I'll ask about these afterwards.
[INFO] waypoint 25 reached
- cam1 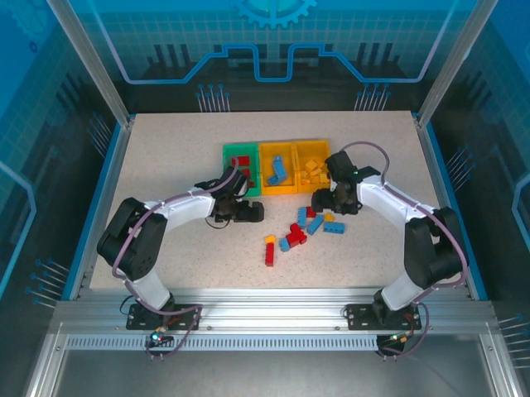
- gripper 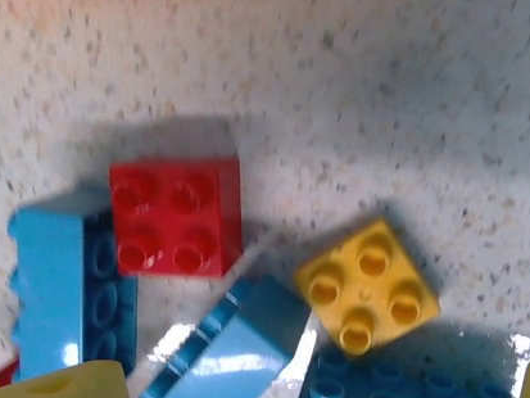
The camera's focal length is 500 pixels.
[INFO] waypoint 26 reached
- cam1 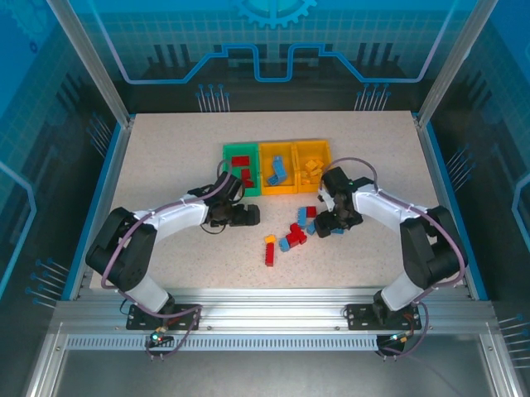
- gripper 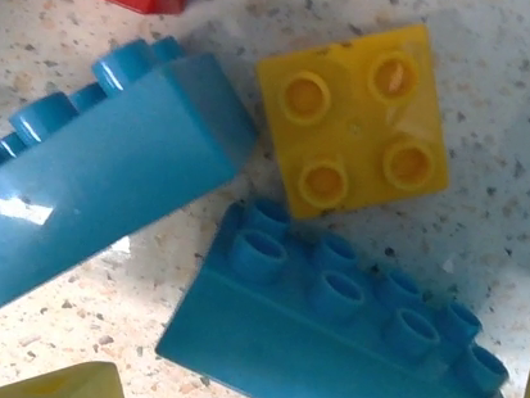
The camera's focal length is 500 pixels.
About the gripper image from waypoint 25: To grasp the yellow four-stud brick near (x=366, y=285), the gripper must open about thirty-two millimetres.
